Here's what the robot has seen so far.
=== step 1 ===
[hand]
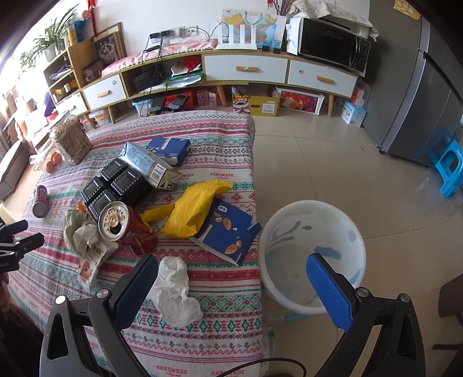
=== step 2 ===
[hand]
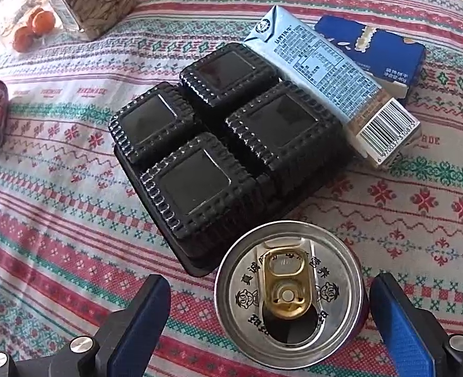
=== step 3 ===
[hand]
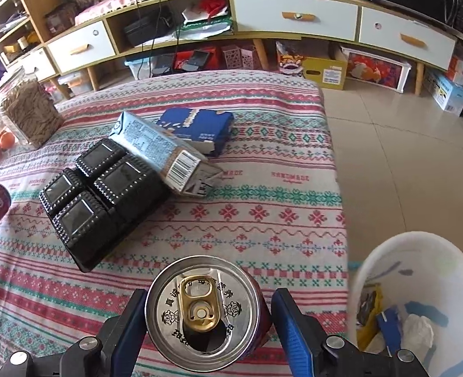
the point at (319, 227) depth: 22.3cm.
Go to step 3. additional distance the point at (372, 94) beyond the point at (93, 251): 73.1cm.
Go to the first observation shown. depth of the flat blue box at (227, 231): 23.0cm.
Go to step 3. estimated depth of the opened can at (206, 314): 8.8cm.
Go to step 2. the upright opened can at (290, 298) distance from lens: 9.4cm.
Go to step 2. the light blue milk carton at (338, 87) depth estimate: 15.9cm.
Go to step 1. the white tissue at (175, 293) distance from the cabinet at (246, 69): 105.2cm.
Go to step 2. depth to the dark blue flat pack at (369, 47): 20.9cm.
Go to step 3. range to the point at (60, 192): 20.3cm.
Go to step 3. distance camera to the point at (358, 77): 96.6cm.
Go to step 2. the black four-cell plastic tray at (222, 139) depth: 16.8cm.
